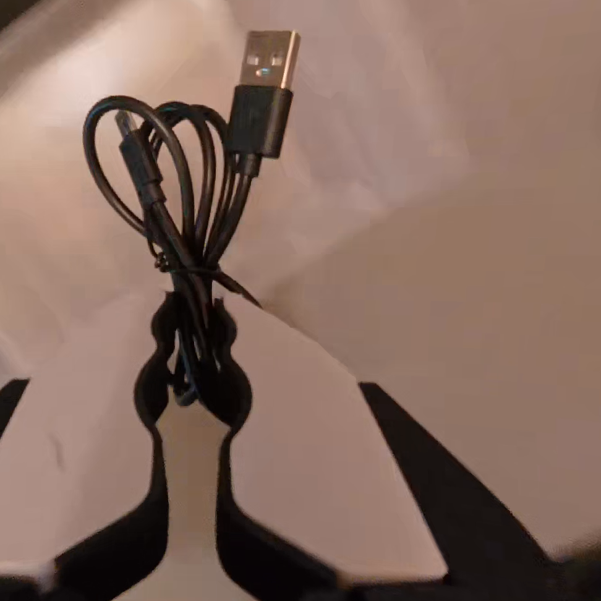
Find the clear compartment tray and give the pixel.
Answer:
(49, 80)

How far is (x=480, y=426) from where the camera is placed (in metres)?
0.326

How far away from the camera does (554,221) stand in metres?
0.302

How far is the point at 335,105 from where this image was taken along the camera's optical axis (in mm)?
205

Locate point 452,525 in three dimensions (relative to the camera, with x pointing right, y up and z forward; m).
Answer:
(0.020, -0.031, 0.072)

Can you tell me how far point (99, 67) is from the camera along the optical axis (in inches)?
8.66

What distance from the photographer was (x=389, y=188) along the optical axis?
20.8 cm

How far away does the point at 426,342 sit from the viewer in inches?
11.87

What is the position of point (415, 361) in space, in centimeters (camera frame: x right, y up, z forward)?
(6.1, -3.7, 30.3)

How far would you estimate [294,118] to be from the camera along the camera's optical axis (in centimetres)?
24.7

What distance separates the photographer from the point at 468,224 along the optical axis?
28.9 cm
